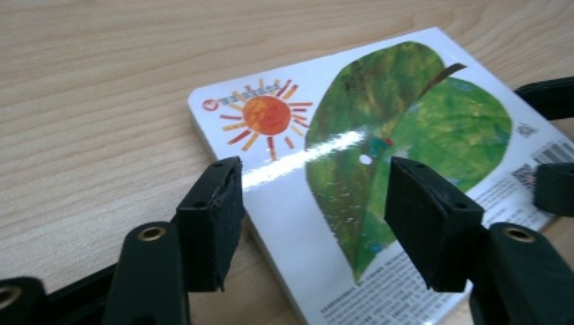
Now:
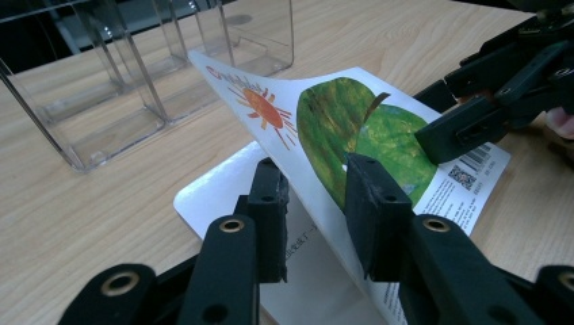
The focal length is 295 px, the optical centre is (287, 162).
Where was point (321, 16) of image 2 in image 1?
out of view
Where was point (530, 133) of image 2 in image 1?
out of view
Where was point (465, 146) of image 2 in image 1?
moved
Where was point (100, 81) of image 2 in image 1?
out of view
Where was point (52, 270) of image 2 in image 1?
[15, 98]
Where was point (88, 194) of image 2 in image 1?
[87, 22]
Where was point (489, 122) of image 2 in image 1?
moved
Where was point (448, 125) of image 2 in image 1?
moved
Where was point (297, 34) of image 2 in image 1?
out of view
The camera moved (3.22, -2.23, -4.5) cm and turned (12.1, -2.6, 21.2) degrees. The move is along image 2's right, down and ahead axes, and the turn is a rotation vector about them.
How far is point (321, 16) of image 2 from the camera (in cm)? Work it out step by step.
Match in image 1: out of view, so can't triangulate
Estimated depth ~ 45.2 cm
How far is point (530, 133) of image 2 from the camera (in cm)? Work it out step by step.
Match in image 1: out of view, so can't triangulate
Estimated depth ~ 23.3 cm
